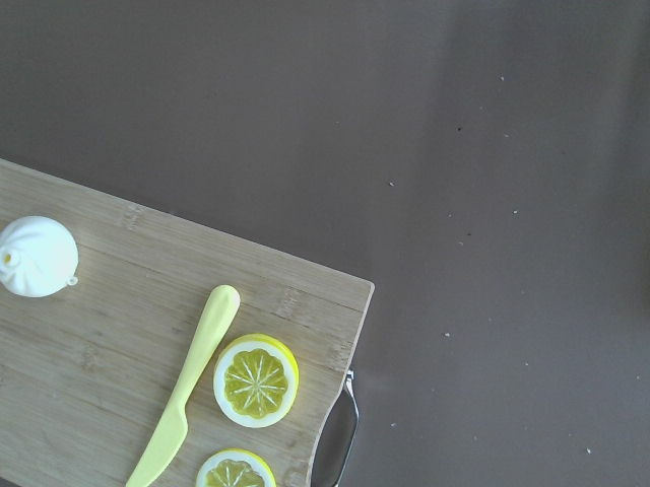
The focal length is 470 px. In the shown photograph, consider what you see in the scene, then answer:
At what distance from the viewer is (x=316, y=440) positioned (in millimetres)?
324

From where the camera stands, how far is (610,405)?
30.8 cm

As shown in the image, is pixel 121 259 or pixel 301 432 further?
pixel 121 259

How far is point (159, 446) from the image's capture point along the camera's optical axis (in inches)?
13.25

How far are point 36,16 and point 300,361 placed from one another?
1.151 feet

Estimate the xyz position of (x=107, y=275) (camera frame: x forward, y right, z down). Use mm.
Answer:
(351, -164, 25)

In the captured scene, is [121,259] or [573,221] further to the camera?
[121,259]

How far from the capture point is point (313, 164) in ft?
1.122

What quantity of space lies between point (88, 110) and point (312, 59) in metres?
0.184

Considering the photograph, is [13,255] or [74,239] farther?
[74,239]

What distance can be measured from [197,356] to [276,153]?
0.156m

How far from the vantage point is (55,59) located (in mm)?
379

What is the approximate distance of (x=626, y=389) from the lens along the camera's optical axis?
306mm

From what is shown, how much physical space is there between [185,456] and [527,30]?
38.2cm

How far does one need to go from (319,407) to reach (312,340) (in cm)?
4.6

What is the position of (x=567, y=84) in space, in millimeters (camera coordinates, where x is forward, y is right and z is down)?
(313, 161, -105)

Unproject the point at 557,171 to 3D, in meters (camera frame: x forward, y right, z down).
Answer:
(0.314, 0.154, -0.047)

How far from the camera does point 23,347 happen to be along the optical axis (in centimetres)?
36.1

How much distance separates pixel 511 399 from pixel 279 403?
0.514ft

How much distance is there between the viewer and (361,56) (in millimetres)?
336

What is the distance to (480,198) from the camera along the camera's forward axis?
1.056 ft
